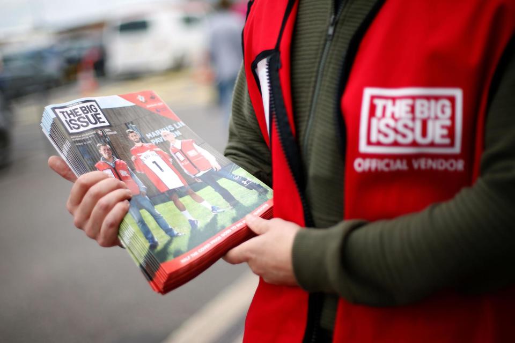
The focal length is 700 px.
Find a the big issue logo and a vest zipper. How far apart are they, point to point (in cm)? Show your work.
The big issue logo: at (410, 129), depth ≈ 82.2 cm
Vest zipper: at (285, 132), depth ≈ 91.0 cm
Offset across the image ≈ 14.3 cm
Depth offset = 91.0 − 82.2 = 8.8 cm
Total distance = √(offset across the image² + depth offset²) = √(14.3² + 8.8²) = 16.8 cm
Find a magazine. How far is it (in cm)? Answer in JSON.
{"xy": [160, 182], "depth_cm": 98.0}
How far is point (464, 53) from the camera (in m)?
0.80
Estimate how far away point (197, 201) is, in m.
0.98
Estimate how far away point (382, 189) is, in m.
0.84
